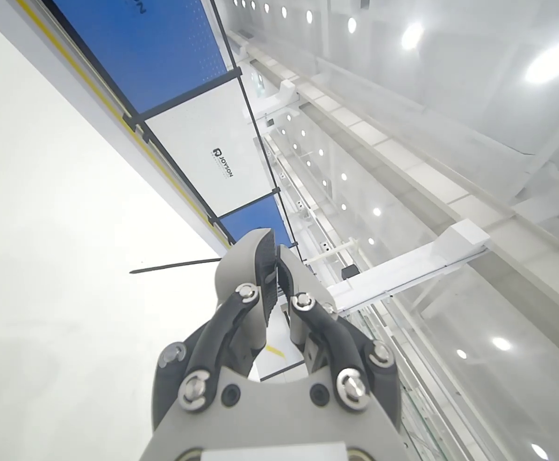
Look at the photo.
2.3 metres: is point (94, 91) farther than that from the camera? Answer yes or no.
no
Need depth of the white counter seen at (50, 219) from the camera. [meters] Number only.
0.21
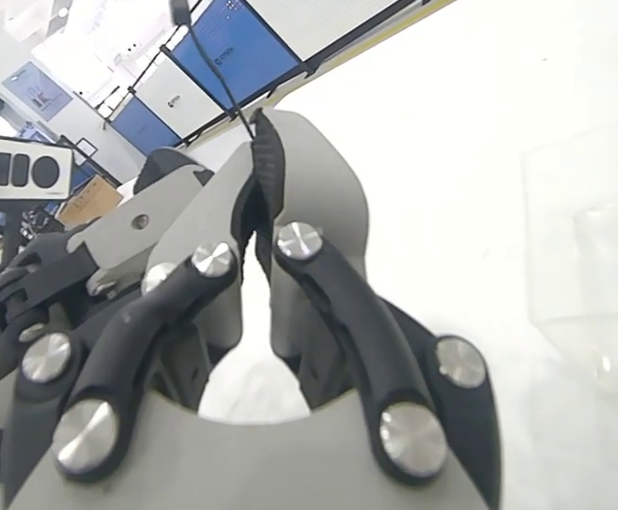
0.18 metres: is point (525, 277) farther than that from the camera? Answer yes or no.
yes
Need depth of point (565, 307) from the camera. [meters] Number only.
0.21
